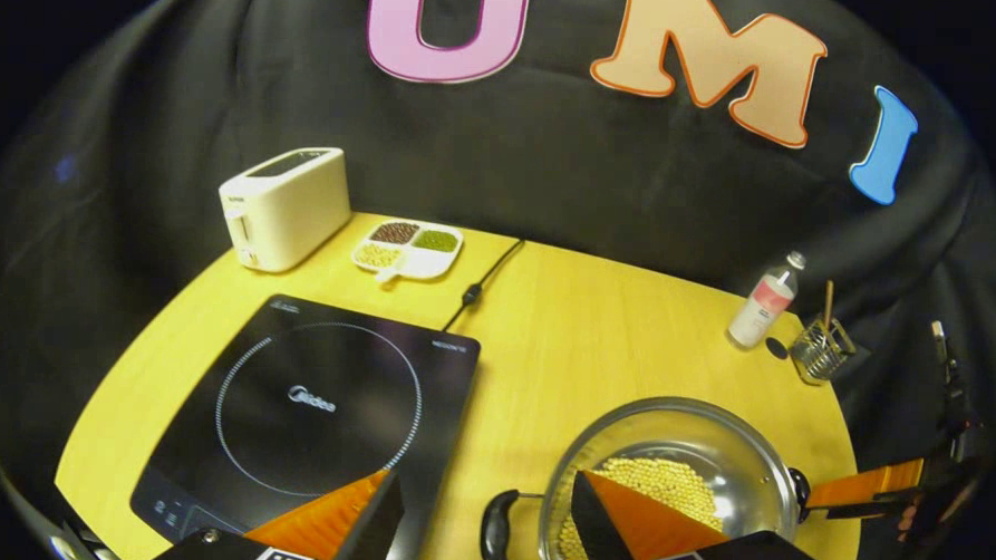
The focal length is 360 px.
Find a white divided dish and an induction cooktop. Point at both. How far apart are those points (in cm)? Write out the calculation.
White divided dish: at (407, 249), depth ≈ 52.8 cm
Induction cooktop: at (311, 423), depth ≈ 25.8 cm
Gap in the image plane ≈ 22.8 cm
Depth gap = 52.8 - 25.8 = 27.0 cm
Straight-line distance = √(gap in the image plane² + depth gap²) = √(22.8² + 27.0²) = 35.3 cm
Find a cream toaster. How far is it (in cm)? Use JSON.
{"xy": [283, 208], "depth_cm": 40.3}
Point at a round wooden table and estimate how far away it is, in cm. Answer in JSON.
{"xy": [557, 345], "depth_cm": 43.0}
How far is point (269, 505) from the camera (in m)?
0.20
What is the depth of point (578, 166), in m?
0.48
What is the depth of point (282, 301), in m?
0.36
